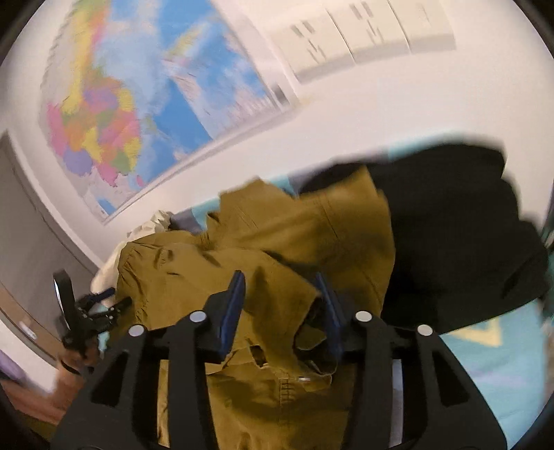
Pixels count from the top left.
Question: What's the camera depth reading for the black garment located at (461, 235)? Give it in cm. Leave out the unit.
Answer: 14.4

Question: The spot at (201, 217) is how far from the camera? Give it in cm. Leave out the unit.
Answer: 47.5

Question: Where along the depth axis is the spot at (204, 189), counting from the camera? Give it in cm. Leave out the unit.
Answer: 43.4

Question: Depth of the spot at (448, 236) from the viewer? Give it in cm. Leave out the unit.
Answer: 15.3

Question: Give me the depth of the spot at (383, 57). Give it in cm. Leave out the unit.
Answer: 18.4

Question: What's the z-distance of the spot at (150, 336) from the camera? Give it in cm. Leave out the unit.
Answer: 6.4

